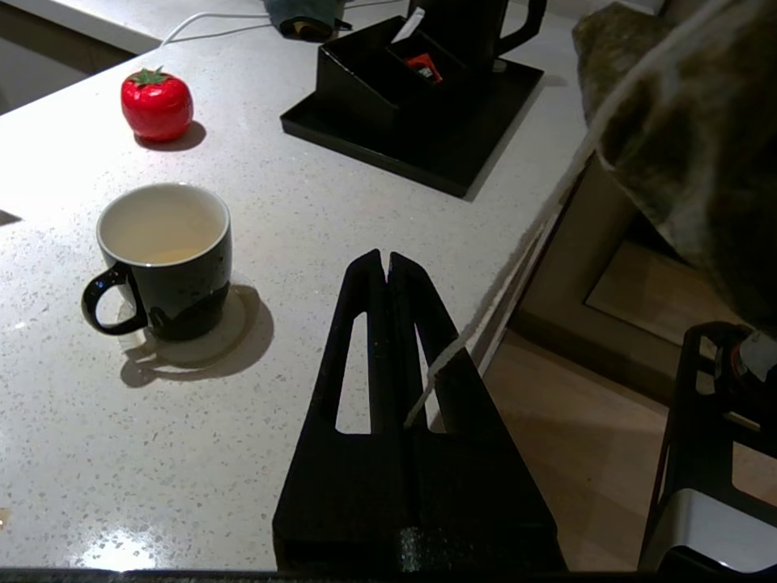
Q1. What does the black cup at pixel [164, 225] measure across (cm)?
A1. 8.6cm wide.

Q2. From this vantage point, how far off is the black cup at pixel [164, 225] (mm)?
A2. It's about 396mm away.

